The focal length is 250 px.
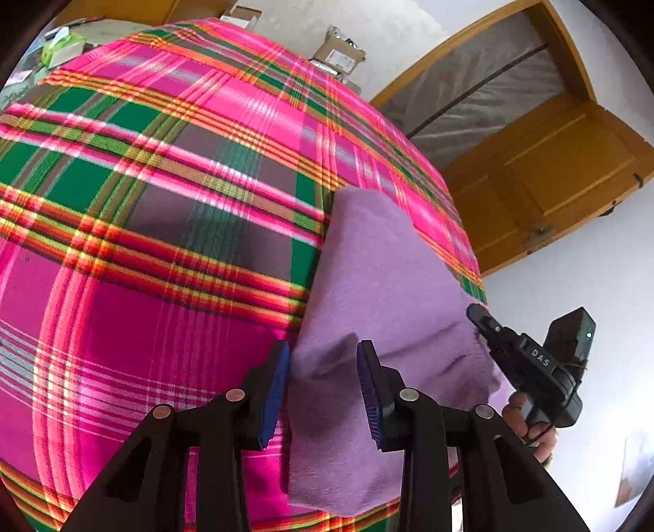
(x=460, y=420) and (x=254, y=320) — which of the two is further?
(x=254, y=320)

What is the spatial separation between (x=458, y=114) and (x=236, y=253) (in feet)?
6.206

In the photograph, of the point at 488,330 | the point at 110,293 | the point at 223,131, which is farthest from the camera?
the point at 488,330

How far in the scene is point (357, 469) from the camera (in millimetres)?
126

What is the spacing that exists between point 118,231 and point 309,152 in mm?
198

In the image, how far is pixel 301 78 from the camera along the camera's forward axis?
1.087 ft

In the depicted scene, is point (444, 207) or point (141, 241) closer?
point (141, 241)

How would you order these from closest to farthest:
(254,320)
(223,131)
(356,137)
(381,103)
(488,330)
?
(254,320) < (223,131) < (488,330) < (356,137) < (381,103)

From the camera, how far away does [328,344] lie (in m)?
0.143

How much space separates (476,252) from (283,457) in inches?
53.11

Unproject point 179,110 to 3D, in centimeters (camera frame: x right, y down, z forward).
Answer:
(-12.3, -14.3, 14.9)

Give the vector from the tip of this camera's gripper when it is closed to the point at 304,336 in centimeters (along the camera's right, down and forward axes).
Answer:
(-1.2, -0.4, 0.8)

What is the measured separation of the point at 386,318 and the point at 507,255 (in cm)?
116.2

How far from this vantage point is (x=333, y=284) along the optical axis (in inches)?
6.26

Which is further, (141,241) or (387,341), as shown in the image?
(387,341)

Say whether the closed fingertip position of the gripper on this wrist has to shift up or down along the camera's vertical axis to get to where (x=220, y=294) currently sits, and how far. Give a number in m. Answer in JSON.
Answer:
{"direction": "up", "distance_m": 0.028}

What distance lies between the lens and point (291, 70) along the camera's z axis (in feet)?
1.062

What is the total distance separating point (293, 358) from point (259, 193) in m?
0.118

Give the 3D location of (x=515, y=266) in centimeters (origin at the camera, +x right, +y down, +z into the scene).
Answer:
(102.0, -8.3, 108.2)

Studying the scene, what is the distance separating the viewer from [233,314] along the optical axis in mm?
128

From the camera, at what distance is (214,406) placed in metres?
0.070

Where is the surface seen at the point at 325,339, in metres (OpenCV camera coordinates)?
(-0.001, 0.034, 0.143)

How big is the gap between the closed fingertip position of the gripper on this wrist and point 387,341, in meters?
0.063

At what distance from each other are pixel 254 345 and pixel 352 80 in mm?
1405

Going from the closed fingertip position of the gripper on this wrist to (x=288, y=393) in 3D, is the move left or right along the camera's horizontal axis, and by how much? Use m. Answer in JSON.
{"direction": "left", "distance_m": 0.020}

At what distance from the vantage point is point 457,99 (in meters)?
1.191

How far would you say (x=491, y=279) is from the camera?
1.176 metres
